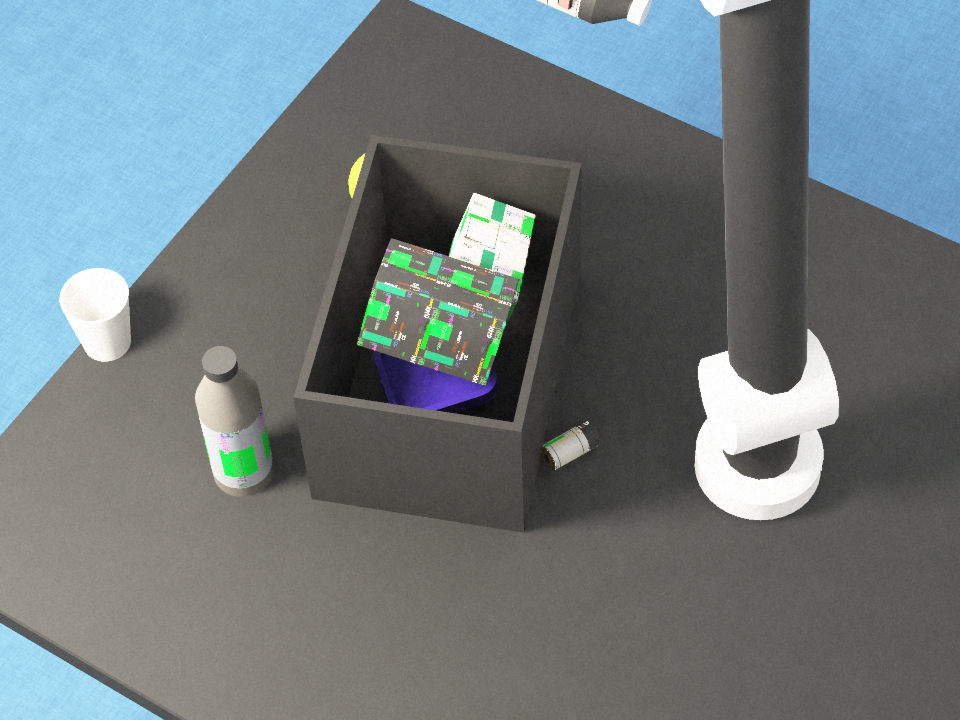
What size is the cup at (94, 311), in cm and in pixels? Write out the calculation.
Real size ~ 8.7 cm
Opposite edges: (92, 269), (97, 359)
Apparent size = sqrt((97 - 92)**2 + (359 - 269)**2) = 90 px
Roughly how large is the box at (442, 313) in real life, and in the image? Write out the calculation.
Real size ~ 11.9 cm
Opposite edges: (372, 291), (502, 332)
Apparent size = sqrt((502 - 372)**2 + (332 - 291)**2) = 136 px
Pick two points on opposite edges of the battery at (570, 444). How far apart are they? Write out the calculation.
Real size ~ 5.4 cm
Opposite edges: (545, 459), (595, 431)
Apparent size = sqrt((595 - 545)**2 + (459 - 431)**2) = 57 px
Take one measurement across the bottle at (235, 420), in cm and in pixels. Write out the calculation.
Real size ~ 5.5 cm
Opposite edges: (202, 428), (263, 414)
Apparent size = sqrt((263 - 202)**2 + (428 - 414)**2) = 63 px
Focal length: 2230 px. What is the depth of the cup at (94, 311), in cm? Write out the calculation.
Distance = focal length * real size / apparent size = 2230 * 8.7 / 90 = 215.6 cm
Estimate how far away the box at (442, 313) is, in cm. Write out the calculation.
Distance = focal length * real size / apparent size = 2230 * 11.9 / 136 = 195.1 cm
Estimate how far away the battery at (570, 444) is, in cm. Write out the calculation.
Distance = focal length * real size / apparent size = 2230 * 5.4 / 57 = 211.3 cm
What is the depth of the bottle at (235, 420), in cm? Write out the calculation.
Distance = focal length * real size / apparent size = 2230 * 5.5 / 63 = 194.7 cm
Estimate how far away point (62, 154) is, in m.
3.234
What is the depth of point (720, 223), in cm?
223.1
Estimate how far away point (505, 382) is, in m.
2.126
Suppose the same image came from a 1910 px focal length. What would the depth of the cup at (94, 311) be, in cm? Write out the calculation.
Distance = focal length * real size / apparent size = 1910 * 8.7 / 90 = 184.6 cm
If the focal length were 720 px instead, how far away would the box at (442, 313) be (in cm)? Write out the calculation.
Distance = focal length * real size / apparent size = 720 * 11.9 / 136 = 63.0 cm
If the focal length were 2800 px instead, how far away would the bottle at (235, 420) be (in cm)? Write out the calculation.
Distance = focal length * real size / apparent size = 2800 * 5.5 / 63 = 244.4 cm
